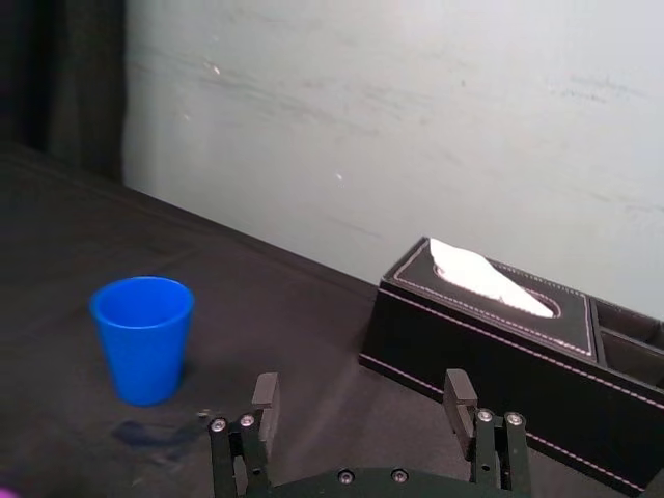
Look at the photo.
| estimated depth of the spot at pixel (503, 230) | 26.6 in |
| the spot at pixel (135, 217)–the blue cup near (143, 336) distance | 14.4 in |
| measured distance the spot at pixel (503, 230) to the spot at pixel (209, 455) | 22.4 in |
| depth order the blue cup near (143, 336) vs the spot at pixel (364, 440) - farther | the spot at pixel (364, 440) |
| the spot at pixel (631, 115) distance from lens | 21.8 in |
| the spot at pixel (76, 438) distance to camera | 10.7 in |
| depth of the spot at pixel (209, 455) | 10.9 in |
